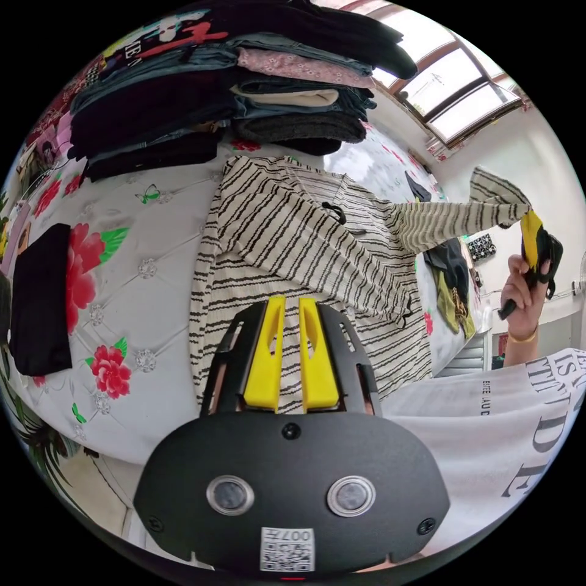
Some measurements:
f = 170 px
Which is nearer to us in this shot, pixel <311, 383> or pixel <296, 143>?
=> pixel <311, 383>
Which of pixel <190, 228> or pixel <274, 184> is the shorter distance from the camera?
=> pixel <190, 228>
